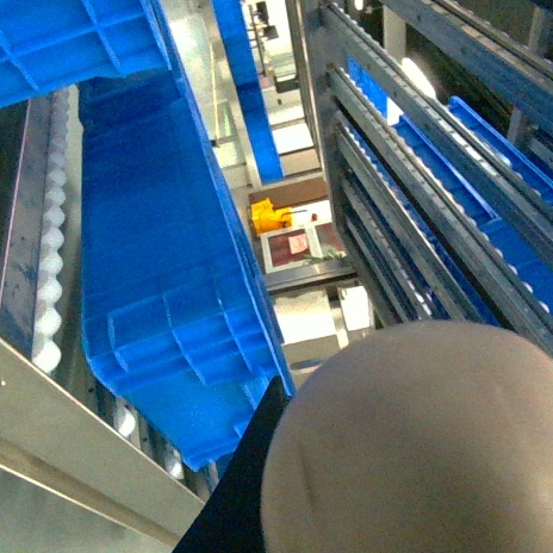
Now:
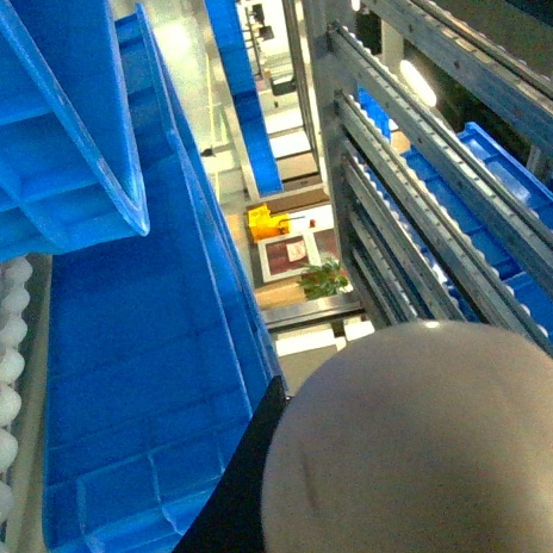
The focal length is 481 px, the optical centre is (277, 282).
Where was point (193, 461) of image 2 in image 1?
[197, 299]
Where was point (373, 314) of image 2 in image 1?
[365, 277]
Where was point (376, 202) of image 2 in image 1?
[364, 165]
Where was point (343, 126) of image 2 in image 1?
[335, 97]
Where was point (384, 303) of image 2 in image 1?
[374, 265]
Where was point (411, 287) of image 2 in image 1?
[397, 243]
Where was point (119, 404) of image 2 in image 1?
[139, 268]
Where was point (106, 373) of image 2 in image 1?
[128, 249]
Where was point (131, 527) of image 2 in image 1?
[149, 347]
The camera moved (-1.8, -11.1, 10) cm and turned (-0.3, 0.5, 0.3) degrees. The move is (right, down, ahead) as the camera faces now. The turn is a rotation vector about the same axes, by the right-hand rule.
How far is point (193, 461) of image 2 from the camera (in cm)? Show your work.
Match in image 1: (197, 299)
Lens distortion: small
With the camera's turn undone = (197, 299) rotated by (0.3, -0.5, -0.3) degrees = (193, 297)
Disparity in y = 297 - 461 = -164 px
Pixels from centre = 297 - 282 = 15 px
Depth = (focal length · move down - pixels from centre · move ahead) / disparity = (481 · (-11.1) - 15 · 10) / (-164) = (-5339.1 - 150) / (-164) = -5489.1 / (-164) = 33.5 cm
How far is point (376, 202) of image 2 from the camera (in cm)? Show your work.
Match in image 1: (364, 165)
Lens distortion: small
With the camera's turn undone = (364, 165) rotated by (0.3, -0.5, -0.3) degrees = (359, 162)
Disparity in y = 162 - 202 = -40 px
Pixels from centre = 162 - 282 = -120 px
Depth = (focal length · move down - pixels from centre · move ahead) / disparity = (481 · (-11.1) - (-120) · 10) / (-40) = (-5339.1 - (-1200)) / (-40) = -4139.1 / (-40) = 103.5 cm
